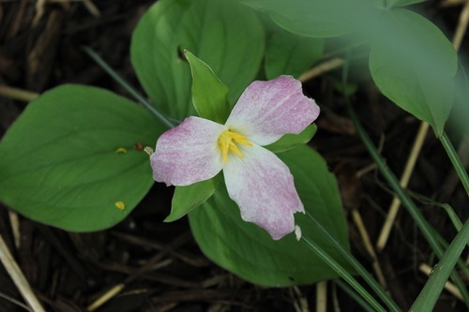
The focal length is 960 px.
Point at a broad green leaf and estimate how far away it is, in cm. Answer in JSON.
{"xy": [258, 245], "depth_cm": 53.7}
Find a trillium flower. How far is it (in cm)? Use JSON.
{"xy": [242, 153], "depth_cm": 47.5}
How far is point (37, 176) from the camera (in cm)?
53.7
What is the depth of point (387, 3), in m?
0.49
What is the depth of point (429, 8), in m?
0.64
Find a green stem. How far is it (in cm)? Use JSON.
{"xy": [128, 86], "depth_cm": 57.3}
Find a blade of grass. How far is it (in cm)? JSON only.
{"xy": [355, 265], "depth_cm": 49.2}
